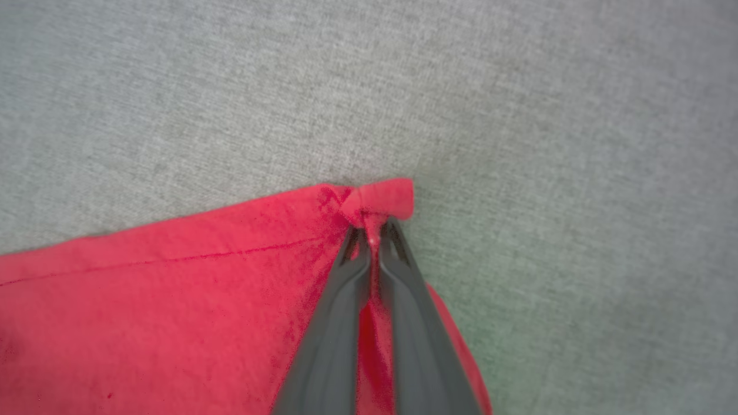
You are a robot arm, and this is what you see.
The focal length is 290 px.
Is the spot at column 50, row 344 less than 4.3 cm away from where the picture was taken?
no

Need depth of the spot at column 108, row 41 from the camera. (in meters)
about 0.102 m

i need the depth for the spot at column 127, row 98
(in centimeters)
about 10.2 cm

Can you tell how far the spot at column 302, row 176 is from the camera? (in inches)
about 3.9 in

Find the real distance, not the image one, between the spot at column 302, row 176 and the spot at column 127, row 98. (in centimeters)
about 7.2 cm

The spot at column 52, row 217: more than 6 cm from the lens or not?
yes

